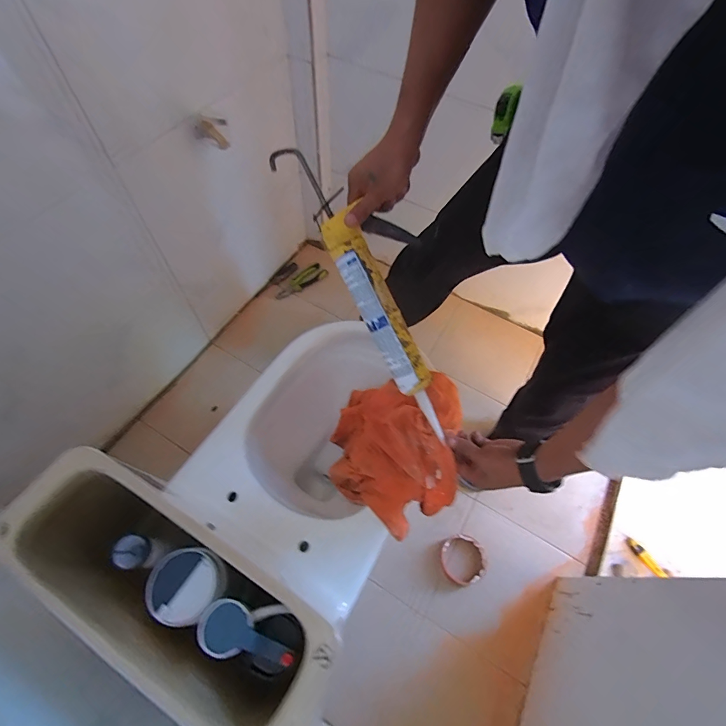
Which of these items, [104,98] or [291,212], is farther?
[291,212]

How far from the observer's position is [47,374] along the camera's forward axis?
82.6cm

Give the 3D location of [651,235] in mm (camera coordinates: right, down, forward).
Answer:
(246, -109, 324)

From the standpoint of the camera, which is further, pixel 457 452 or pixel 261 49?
pixel 261 49

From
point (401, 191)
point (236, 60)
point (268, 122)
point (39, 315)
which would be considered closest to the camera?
point (401, 191)

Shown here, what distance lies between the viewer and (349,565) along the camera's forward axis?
0.581 meters

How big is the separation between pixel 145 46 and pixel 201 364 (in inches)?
30.45

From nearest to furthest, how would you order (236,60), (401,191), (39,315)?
1. (401,191)
2. (39,315)
3. (236,60)

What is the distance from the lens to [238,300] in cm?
129.9

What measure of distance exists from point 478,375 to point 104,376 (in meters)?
1.080

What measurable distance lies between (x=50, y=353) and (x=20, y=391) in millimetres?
93

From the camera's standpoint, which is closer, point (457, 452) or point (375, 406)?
point (457, 452)

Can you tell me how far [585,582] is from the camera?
851 millimetres

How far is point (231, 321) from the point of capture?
50.40 inches

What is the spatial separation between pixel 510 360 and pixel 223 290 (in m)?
0.977

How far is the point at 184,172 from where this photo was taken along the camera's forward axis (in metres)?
0.881

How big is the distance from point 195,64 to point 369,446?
2.764 ft

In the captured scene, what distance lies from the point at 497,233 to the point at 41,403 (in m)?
0.988

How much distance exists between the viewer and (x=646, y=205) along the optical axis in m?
0.323

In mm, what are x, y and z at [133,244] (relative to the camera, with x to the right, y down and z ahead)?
(-524, -272, 872)

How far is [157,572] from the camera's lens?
0.406 meters

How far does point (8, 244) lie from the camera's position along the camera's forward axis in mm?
658

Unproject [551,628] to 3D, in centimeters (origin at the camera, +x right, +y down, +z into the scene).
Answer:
(41.5, 58.4, 83.8)
